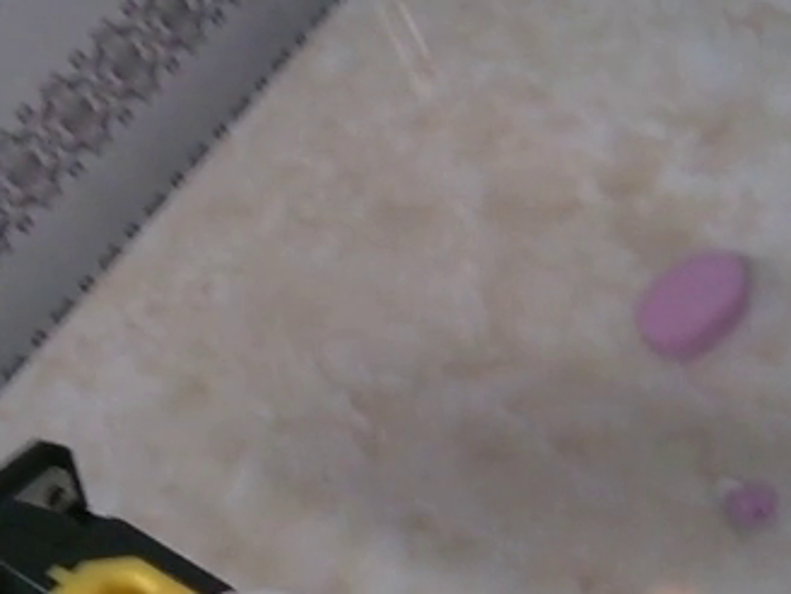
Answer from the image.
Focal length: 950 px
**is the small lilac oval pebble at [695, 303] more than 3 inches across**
Nope

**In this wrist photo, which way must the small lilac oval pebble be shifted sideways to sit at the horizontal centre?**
Left

